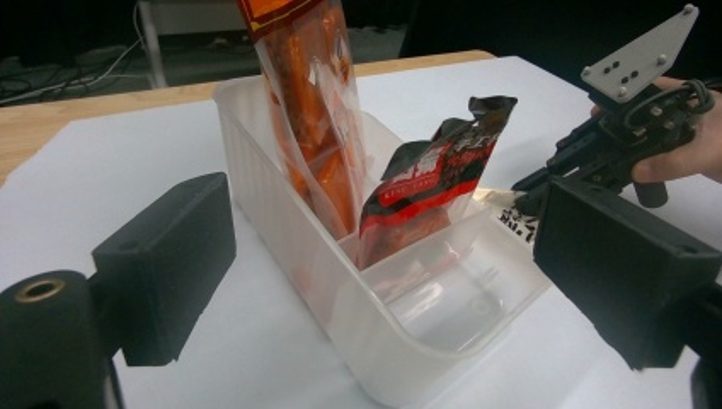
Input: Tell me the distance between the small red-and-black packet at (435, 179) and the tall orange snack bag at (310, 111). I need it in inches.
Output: About 3.0 inches.
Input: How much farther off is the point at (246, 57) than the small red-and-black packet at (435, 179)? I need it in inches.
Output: About 73.1 inches.
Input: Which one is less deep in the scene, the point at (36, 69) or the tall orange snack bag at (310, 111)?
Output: The tall orange snack bag at (310, 111).
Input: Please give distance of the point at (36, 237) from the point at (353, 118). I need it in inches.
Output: About 9.3 inches.
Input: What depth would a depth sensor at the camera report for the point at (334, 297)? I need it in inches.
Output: About 7.5 inches.
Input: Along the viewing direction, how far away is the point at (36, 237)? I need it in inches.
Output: About 9.9 inches.
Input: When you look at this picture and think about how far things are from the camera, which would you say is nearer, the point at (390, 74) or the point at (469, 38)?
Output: The point at (390, 74).
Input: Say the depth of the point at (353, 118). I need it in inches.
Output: About 11.2 inches.
